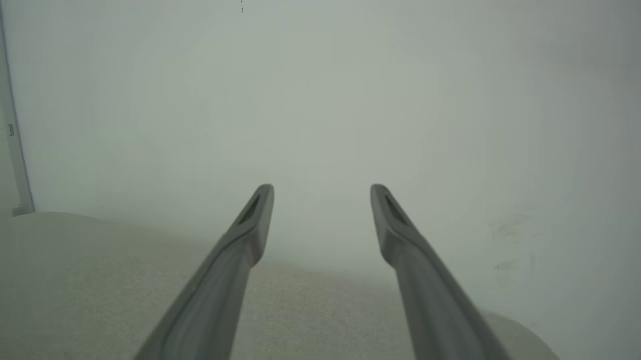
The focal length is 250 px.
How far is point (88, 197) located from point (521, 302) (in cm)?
125.3

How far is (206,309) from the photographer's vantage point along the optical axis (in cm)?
5.9

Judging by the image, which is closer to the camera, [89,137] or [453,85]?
[453,85]

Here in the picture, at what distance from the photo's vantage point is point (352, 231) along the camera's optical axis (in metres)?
0.599

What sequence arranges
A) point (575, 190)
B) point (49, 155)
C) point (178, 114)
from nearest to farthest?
point (575, 190) < point (178, 114) < point (49, 155)

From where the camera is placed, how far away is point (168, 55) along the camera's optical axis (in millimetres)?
598

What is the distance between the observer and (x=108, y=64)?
0.636m

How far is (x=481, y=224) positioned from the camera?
538 millimetres

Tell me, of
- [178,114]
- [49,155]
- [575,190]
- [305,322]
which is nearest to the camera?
[305,322]

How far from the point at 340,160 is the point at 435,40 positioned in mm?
315

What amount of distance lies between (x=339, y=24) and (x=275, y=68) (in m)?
0.166

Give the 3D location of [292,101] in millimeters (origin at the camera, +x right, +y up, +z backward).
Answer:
(-60, 176, -563)

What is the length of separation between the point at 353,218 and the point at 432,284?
0.535 metres

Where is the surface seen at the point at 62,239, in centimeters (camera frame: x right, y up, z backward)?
(-50.5, -12.1, -45.9)

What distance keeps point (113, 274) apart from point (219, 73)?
0.464 metres

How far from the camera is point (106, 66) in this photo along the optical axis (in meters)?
0.638

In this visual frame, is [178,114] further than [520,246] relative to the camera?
Yes

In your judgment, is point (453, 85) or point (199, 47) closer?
point (453, 85)

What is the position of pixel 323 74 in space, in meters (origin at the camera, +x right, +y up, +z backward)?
(0.011, 0.229, -0.538)

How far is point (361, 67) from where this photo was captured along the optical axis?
0.521 metres

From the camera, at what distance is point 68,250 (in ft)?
1.399

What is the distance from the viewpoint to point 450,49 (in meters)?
0.483

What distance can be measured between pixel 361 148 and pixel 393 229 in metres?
0.486
